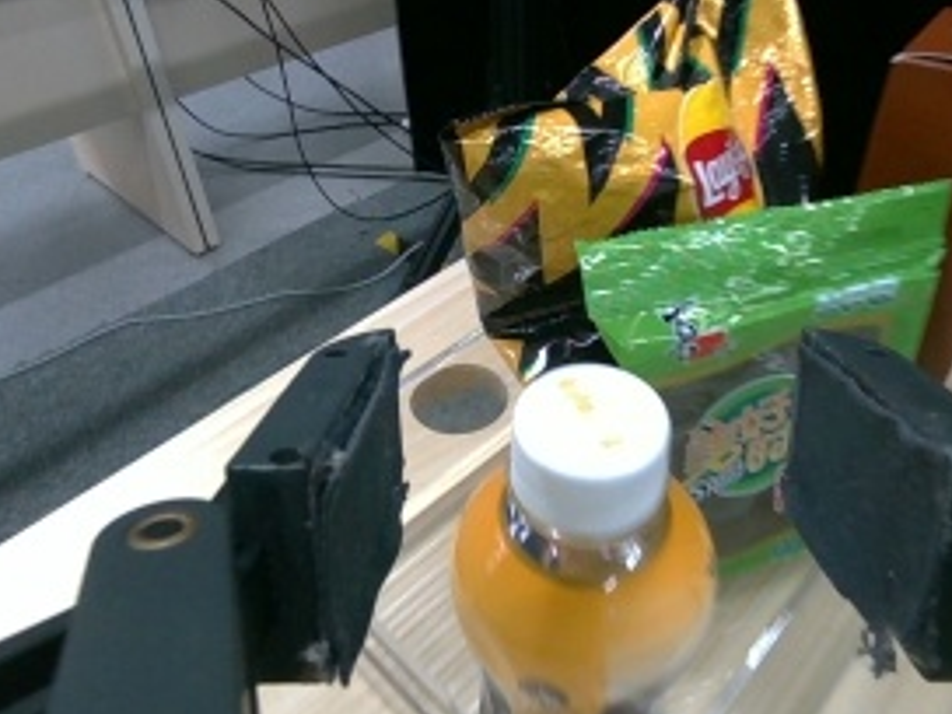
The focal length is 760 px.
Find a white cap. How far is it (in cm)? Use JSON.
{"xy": [589, 442], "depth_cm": 12.7}
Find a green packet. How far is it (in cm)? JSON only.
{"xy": [708, 292], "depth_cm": 21.8}
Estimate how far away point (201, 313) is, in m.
1.430
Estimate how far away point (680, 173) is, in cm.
22.3
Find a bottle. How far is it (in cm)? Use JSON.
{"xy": [582, 554], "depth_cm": 14.4}
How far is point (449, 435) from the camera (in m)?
0.366
